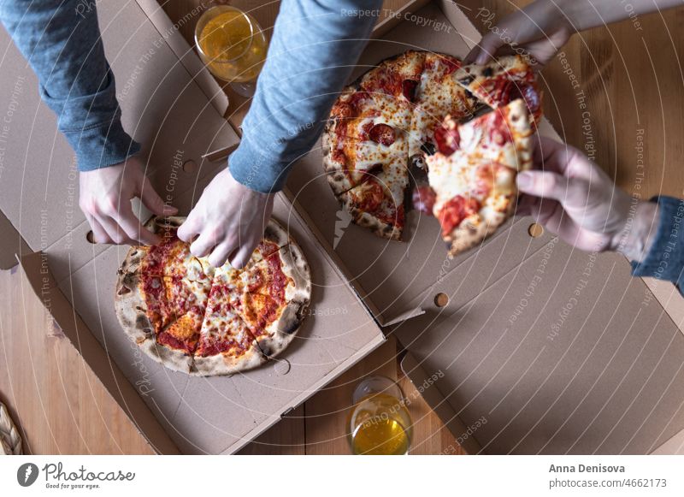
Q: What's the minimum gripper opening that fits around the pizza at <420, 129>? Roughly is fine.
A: 27 cm
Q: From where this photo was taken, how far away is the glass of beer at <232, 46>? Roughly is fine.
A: 97 cm
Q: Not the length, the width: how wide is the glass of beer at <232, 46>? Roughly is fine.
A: 8 cm
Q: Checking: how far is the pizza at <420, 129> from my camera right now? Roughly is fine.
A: 97 cm
